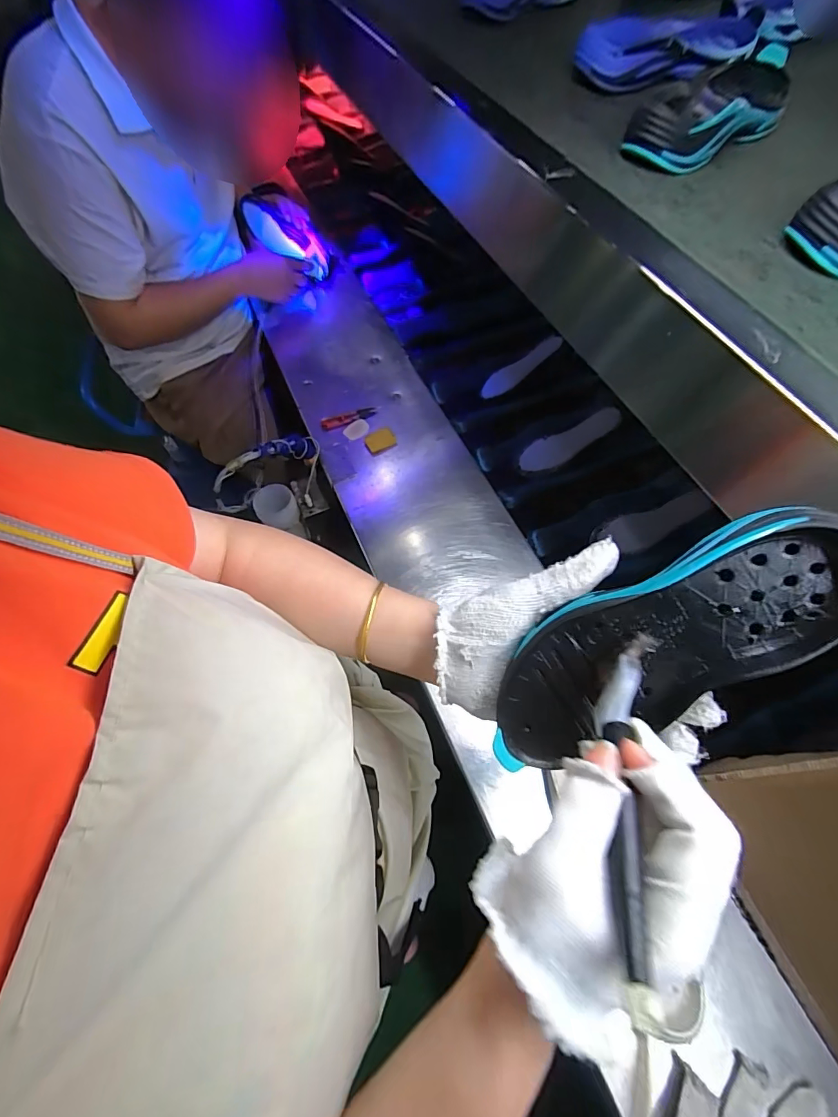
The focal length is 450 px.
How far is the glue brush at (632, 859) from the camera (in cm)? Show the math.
Edges: (632, 641), (642, 1034)
Real span parallel to the image plane ≈ 18.1 cm
Span in pixels = sqrt((642 - 632)^2 + (1034 - 641)^2) = 393 px
Distance = focal length * real span / span in pixels = 450 * 18.1 / 393 = 20.7 cm
